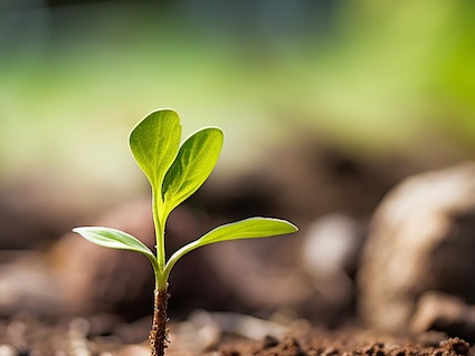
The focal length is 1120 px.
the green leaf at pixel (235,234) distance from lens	9.9 inches
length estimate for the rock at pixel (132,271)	2.6 inches
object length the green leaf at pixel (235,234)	1.1 inches
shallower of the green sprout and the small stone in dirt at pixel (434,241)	the green sprout
